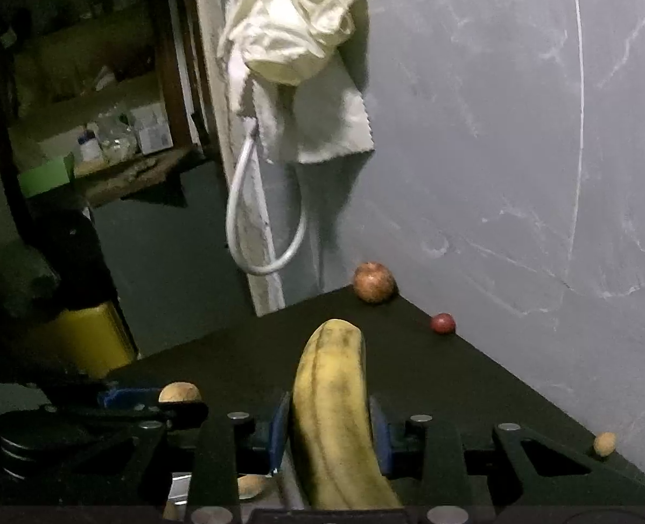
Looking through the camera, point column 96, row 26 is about 1.485 m away.
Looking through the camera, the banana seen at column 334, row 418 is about 0.117 m away.
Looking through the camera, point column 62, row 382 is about 0.207 m away.
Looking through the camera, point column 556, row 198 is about 0.338 m away.
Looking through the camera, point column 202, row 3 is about 0.672 m away.
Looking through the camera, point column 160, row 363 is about 0.548 m away.
